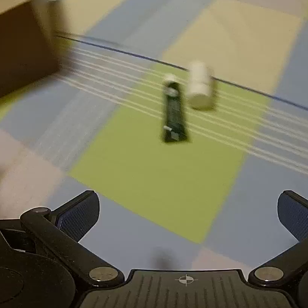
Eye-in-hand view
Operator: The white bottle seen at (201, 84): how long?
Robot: Probably 55mm.
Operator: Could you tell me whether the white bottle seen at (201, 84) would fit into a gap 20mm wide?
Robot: no
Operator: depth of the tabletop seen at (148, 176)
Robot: Roughly 259mm.
